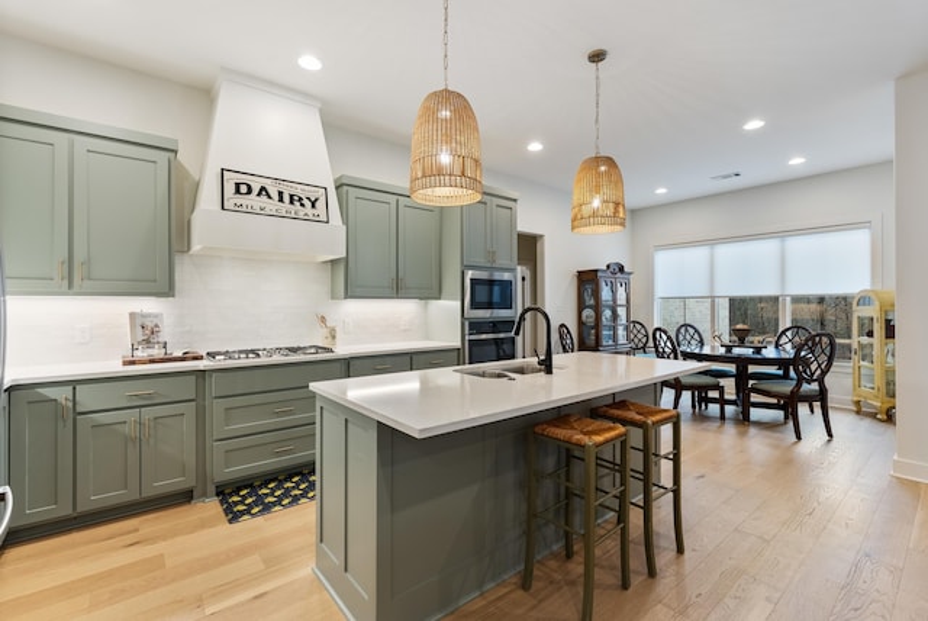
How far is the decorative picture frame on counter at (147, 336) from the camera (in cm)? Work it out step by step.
Edges: (147, 311), (147, 356)
True size ~ 30.6 cm
Size in pixels = 356 - 311 = 45 px
Focal length ~ 430 px
Depth = focal length * true size / size in pixels = 430 * 30.6 / 45 = 292.4 cm
